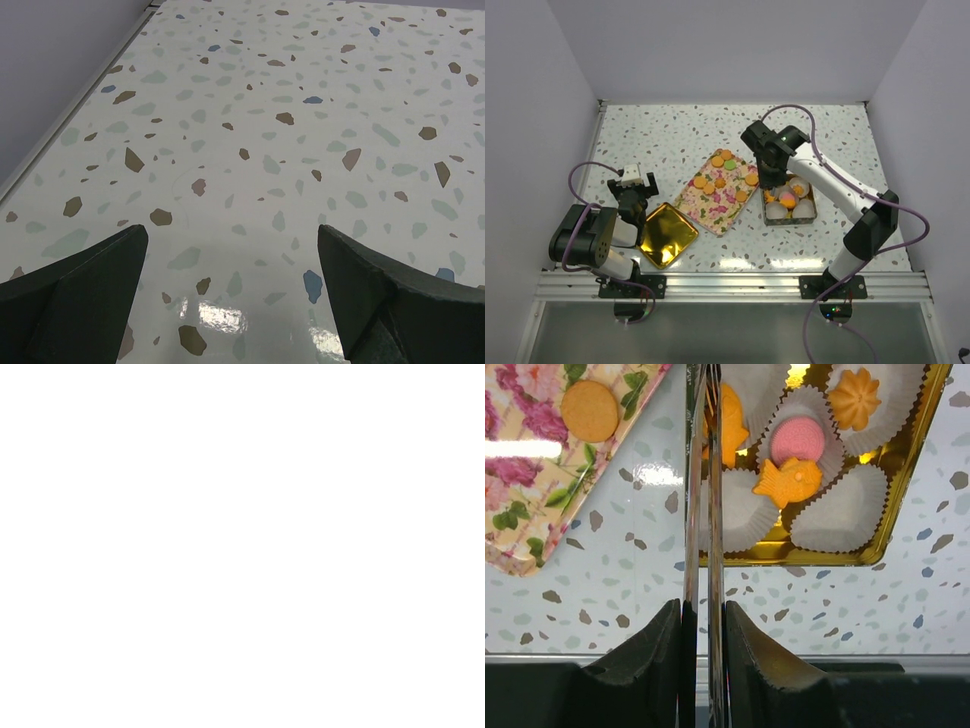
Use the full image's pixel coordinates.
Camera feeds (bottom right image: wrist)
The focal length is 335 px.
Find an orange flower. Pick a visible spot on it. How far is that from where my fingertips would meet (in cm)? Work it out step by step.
Where the fingertips would meet: pixel (702, 609), depth ≈ 14.9 cm
Orange flower: pixel (854, 399), depth ≈ 25.0 cm
Ahead = object depth - fingertip depth = 25.0 - 14.9 = 10.1 cm
Right of the fingertips ≈ 11.4 cm
Down from the fingertips ≈ -14.6 cm
Total distance = √(ahead² + right² + down²) = √(10.1² + 11.4² + (-14.6)²) = 21.1 cm
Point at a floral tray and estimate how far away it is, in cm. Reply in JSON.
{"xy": [504, 470], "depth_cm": 27.0}
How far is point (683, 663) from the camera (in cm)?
12.2
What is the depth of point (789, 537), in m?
0.290
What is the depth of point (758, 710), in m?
0.062
